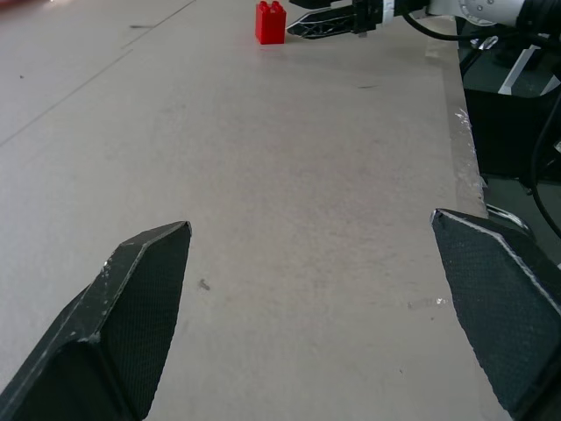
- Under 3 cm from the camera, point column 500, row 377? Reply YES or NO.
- NO
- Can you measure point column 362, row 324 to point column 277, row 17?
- 36.4 cm
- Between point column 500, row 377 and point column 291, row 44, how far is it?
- 44.0 cm
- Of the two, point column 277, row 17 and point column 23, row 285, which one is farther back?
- Point column 277, row 17
